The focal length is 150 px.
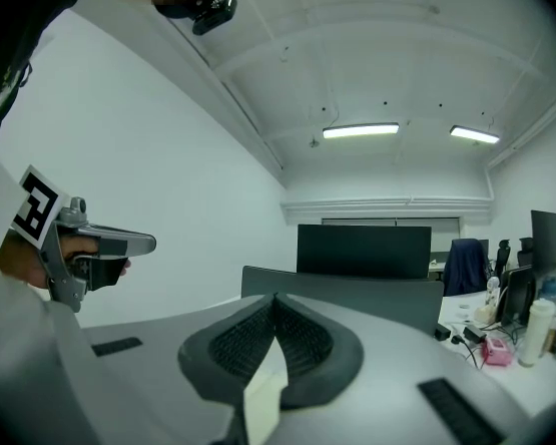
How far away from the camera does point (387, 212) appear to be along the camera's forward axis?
9.255 ft

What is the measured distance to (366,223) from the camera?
312.3 centimetres

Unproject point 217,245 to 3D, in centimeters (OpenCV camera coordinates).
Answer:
(-66.9, 25.3, 161.3)

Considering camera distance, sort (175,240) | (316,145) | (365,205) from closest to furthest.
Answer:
(175,240), (316,145), (365,205)

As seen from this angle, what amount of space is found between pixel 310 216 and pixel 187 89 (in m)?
3.244

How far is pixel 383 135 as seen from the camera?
2379 millimetres

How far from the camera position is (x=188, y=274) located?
48.78 inches

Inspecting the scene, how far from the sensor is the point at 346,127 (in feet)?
6.289

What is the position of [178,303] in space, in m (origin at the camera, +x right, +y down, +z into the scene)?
(-0.868, 0.711, 1.101)

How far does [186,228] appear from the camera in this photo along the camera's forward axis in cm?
124.7

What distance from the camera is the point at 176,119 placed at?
1062 mm

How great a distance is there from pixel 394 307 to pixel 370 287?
118mm

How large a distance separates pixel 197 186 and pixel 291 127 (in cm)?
221.8

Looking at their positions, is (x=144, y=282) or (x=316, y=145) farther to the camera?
(x=316, y=145)

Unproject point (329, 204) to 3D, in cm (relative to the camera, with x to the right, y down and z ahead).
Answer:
(107.7, -36.8, 308.2)

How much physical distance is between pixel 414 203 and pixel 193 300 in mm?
3905

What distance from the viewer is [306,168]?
3.554 m

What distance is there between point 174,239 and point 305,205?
8.708 feet

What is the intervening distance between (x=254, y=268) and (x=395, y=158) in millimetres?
3668

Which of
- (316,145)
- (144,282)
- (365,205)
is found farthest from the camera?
(365,205)

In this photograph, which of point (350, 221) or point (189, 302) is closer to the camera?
point (189, 302)

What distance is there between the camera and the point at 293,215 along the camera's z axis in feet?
12.031
